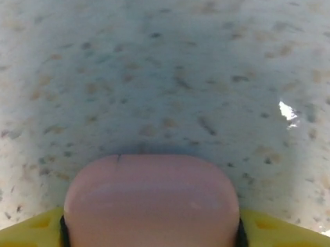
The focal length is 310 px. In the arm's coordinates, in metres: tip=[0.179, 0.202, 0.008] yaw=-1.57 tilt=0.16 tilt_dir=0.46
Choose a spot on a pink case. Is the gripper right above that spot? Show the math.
Pink case: pixel (150, 227)
Where the gripper would land: (156, 227)
Offset right in the picture ≈ 0.000 m
Offset up in the picture ≈ 0.013 m
Picture right, in the arm's axes = (cos(yaw), sin(yaw)) = (cos(-1.57), sin(-1.57)) = (0.001, -1.000)
Picture up, in the arm's axes = (-sin(yaw), cos(yaw)) = (1.000, 0.001)
Move = offset right × picture right + offset up × picture up = 0.000 × (0.001, -1.000) + 0.013 × (1.000, 0.001) = (0.013, 0.000) m
Target = tip + move = (0.179, 0.202) + (0.013, 0.000) = (0.192, 0.202) m
Distance to move = √(0.013² + 0.000²) = 0.013 m
Lined up (within 0.02 m)? 0.013 < 0.02, so yes
